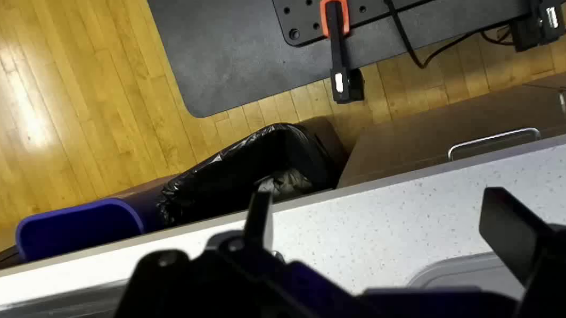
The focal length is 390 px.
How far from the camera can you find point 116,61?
1.453m

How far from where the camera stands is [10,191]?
1723 millimetres

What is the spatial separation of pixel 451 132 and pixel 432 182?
33.5cm

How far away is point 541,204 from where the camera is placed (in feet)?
1.178

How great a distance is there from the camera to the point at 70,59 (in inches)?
59.27

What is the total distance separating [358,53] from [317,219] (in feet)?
0.605

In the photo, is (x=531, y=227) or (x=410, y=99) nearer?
(x=531, y=227)

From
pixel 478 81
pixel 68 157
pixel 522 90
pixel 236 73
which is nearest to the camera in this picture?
pixel 236 73

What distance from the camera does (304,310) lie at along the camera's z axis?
0.081 meters

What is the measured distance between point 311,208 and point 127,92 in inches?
49.06

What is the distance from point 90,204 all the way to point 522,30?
94.9 cm

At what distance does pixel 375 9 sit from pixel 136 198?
77.6cm

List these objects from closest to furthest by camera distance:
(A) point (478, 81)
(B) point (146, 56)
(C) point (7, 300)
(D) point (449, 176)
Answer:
(D) point (449, 176) < (C) point (7, 300) < (A) point (478, 81) < (B) point (146, 56)

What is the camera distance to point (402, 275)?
0.412m

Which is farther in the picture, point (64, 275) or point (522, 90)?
point (522, 90)

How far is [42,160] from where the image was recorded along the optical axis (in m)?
1.644

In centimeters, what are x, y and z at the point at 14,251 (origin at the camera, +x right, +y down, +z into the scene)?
(-73.6, 25.6, 110.9)

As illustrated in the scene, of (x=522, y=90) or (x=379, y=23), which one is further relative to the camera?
(x=522, y=90)

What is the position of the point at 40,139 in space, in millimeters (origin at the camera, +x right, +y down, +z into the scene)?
(-974, -80, 1623)

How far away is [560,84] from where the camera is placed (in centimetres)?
81.6

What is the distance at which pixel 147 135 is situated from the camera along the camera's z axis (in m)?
1.491

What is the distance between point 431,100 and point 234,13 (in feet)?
3.000

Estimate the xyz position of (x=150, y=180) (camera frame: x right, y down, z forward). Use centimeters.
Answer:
(-51.1, 8.2, 153.4)
